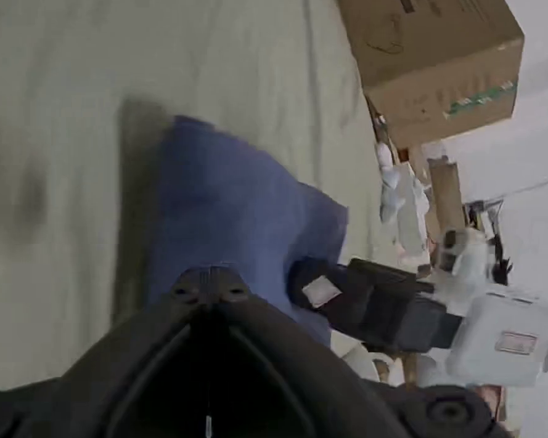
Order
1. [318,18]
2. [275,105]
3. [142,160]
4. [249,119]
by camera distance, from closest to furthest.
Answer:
[142,160], [249,119], [275,105], [318,18]

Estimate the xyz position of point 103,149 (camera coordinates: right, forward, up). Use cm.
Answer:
(-8.8, 16.3, 3.3)

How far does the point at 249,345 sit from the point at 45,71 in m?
0.153

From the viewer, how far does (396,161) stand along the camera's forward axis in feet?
3.830

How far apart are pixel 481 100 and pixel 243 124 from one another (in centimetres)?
103.6

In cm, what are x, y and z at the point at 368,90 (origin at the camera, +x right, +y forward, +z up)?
(27.2, 91.6, 34.1)

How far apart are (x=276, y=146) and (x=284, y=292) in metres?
0.158

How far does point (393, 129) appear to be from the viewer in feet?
3.792

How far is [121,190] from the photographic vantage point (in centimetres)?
17.2

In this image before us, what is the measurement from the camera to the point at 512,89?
3.086ft

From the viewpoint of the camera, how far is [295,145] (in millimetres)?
390

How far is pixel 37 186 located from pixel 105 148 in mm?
46

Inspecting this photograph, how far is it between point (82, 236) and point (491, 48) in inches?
38.99

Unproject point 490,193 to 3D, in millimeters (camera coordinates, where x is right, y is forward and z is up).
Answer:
(1940, 2813, 113)

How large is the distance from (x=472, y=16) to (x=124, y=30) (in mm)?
971

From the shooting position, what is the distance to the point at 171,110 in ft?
0.704

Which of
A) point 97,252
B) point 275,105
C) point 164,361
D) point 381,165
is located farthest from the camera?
point 381,165

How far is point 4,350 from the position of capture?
10.8 centimetres

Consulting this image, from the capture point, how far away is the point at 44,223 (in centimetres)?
13.1

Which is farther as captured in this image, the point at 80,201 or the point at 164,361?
the point at 80,201

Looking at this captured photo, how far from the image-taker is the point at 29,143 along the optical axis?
0.413ft

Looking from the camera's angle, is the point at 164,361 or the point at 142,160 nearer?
the point at 164,361

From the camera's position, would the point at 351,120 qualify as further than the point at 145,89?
Yes
